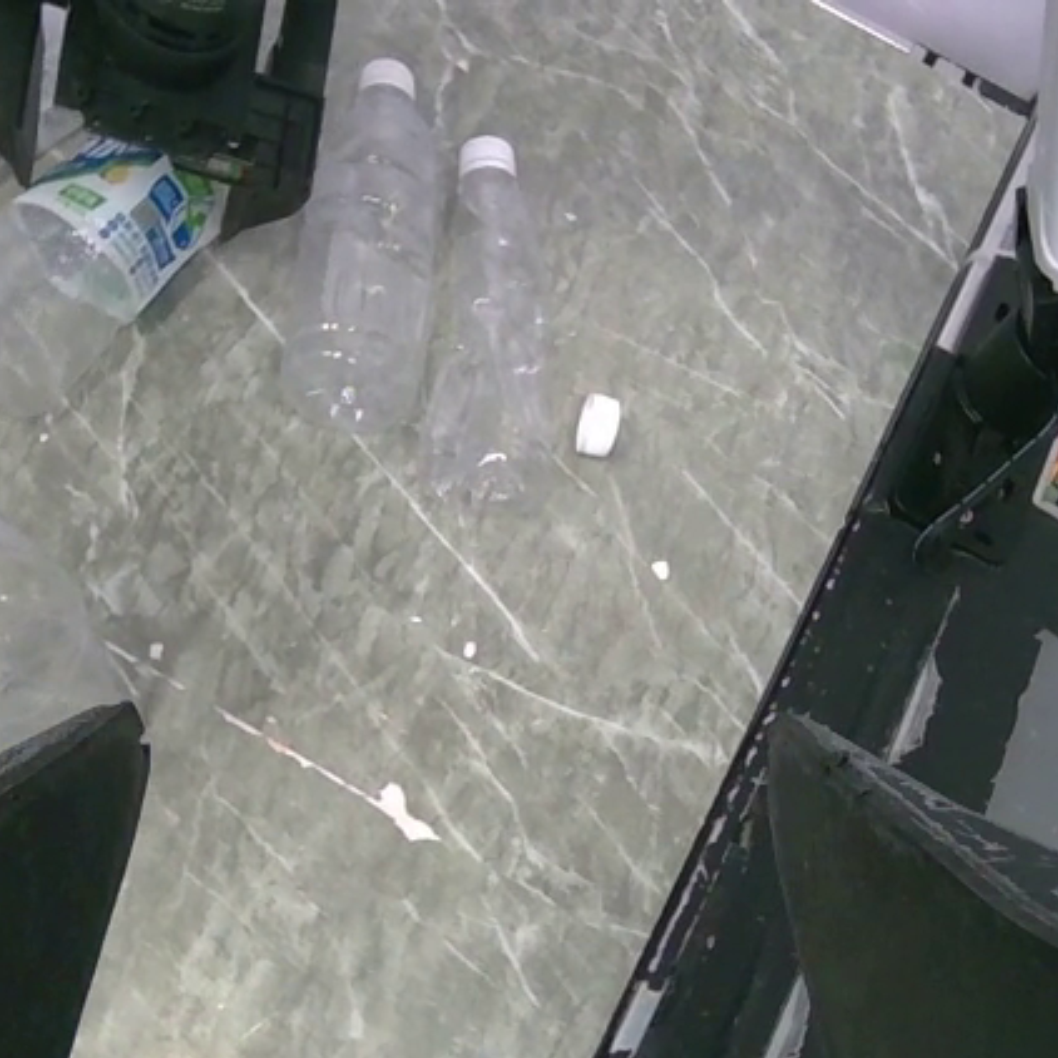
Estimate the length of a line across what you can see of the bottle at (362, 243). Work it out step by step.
Physical size ≈ 6.5 cm
Endpoints: (301, 235), (435, 253)
Size in the image = √((435 - 301)² + (253 - 235)²) = 135 px
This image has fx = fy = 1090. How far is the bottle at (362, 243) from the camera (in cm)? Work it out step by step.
Distance from the camera = focal length · physical size / size in the image = 1090 · 6.5 / 135 = 52.5 cm
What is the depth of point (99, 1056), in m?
0.426
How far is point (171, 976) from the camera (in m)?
0.441
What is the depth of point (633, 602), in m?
0.533
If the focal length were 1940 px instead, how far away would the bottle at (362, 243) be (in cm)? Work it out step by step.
Distance from the camera = focal length · physical size / size in the image = 1940 · 6.5 / 135 = 93.4 cm
